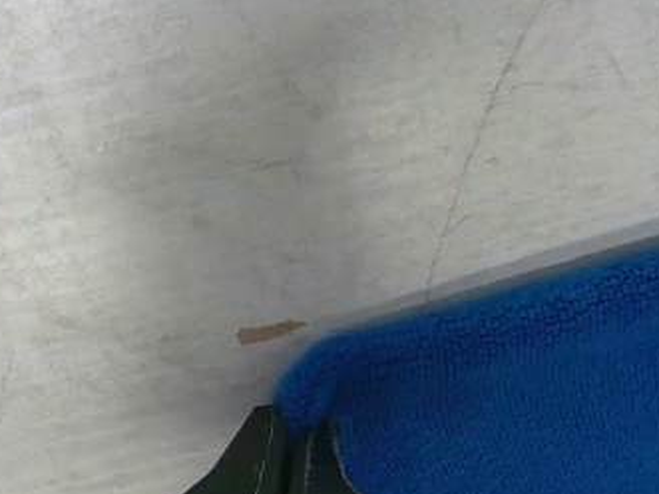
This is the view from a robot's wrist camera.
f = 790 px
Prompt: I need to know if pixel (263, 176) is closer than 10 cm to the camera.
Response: no

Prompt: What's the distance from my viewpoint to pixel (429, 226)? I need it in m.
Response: 0.136 m

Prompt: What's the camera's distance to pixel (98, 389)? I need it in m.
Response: 0.143 m

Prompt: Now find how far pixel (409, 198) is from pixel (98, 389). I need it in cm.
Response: 6.6 cm

